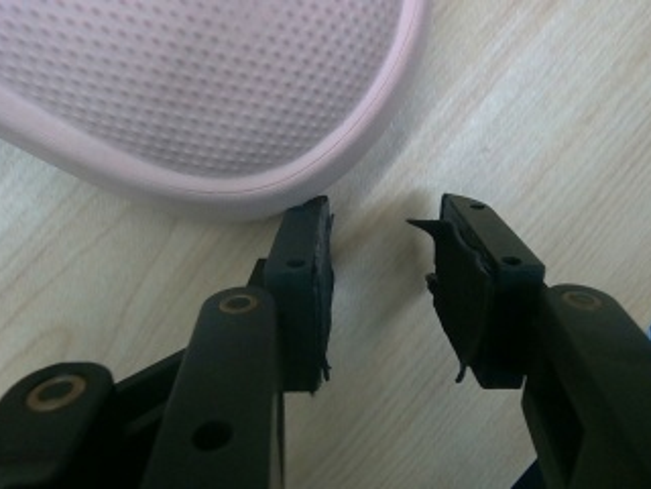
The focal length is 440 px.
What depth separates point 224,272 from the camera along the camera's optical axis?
107 mm

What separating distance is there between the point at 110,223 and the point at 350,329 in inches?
2.45

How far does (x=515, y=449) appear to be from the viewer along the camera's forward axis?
0.407 ft

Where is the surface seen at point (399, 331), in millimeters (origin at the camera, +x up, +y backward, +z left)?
(-23, -114, -20)

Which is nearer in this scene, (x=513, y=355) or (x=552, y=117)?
(x=513, y=355)

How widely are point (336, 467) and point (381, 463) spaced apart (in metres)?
0.012

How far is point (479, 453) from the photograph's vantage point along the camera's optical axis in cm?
12.3

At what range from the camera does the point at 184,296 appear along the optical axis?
0.108m

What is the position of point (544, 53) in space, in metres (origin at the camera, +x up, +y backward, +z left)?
(0.047, -0.104, -0.054)

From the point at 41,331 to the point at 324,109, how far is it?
0.084 metres

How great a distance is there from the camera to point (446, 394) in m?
0.119

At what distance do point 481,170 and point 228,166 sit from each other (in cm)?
6.2

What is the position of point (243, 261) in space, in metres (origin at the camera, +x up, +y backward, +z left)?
(-0.004, -0.107, 0.020)

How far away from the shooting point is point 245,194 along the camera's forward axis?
8.2 cm

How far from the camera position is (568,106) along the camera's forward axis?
10.6 centimetres

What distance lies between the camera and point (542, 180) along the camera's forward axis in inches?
4.31

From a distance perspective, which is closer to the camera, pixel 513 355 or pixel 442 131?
pixel 513 355

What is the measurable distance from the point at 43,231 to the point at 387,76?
0.083 metres

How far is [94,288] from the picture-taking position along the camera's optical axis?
0.347 ft
